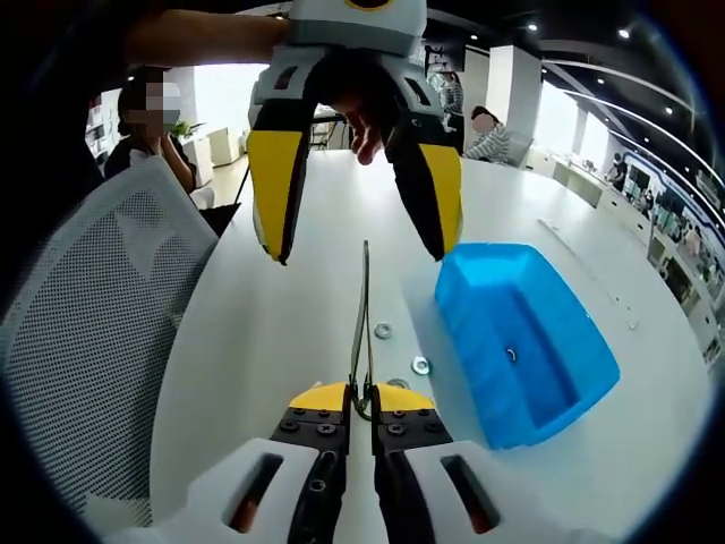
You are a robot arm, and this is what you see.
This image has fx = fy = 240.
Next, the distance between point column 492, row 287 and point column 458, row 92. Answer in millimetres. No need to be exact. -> 2210 millimeters.
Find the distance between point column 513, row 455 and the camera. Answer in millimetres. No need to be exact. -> 108 millimeters.
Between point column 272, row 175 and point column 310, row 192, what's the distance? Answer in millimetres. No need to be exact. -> 356 millimeters.
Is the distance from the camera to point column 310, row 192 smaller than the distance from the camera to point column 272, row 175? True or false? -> False.
